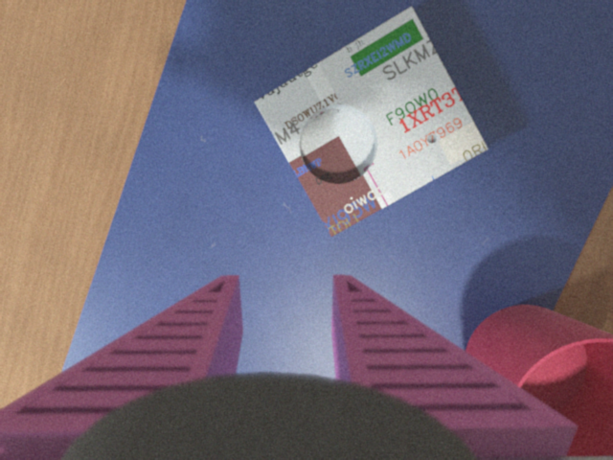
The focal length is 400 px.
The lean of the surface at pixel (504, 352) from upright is 4°.
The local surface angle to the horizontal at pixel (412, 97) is 0°.
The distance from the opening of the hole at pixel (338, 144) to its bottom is 13 millimetres.
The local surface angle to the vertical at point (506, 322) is 4°.
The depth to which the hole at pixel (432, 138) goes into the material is 4 millimetres.
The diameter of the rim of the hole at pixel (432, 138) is 6 millimetres.
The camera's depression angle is 84°.
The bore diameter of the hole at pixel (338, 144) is 46 millimetres.
